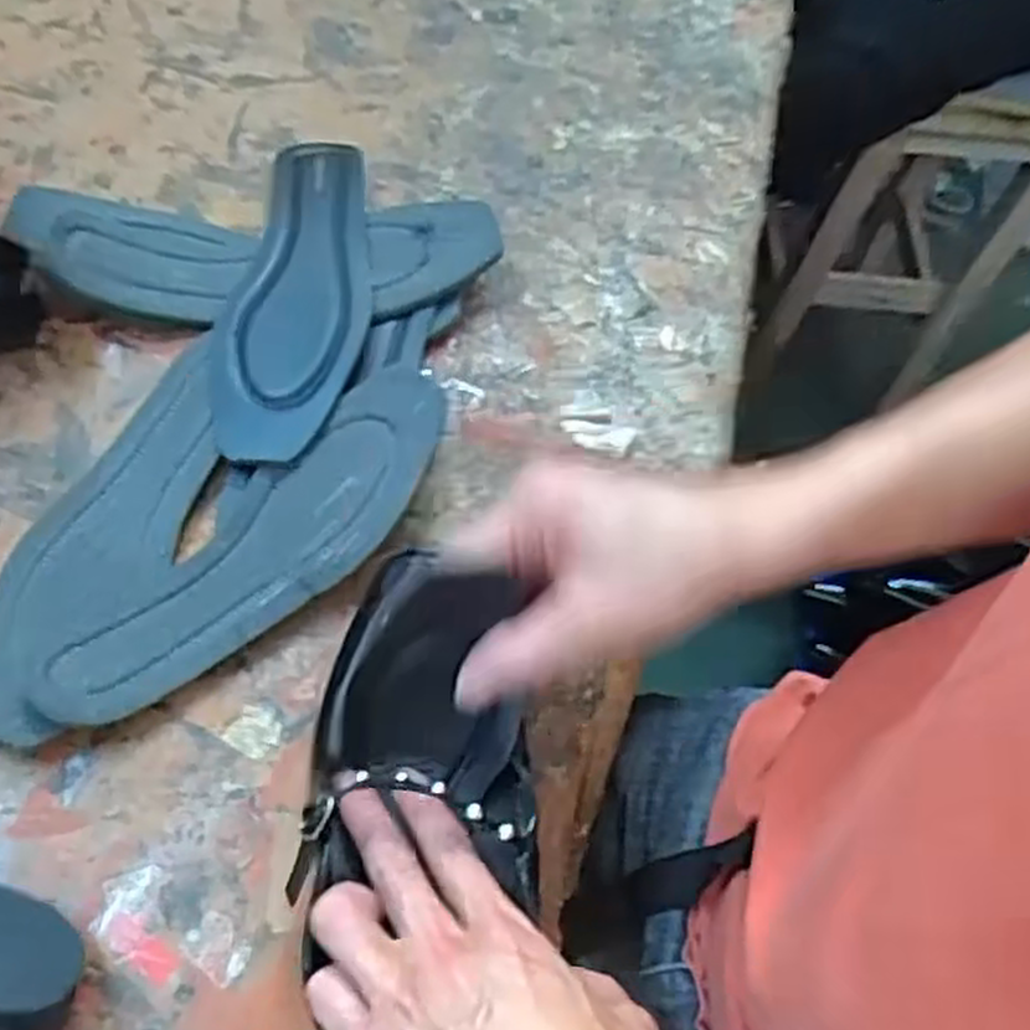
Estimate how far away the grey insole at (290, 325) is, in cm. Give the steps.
Opposite edges: (353, 146), (234, 466)
Real size ~ 18.6 cm
Apparent size = sqrt((353 - 234)**2 + (466 - 146)**2) = 341 px
Focal length ~ 980 px
Depth = focal length * real size / apparent size = 980 * 18.6 / 341 = 53.5 cm
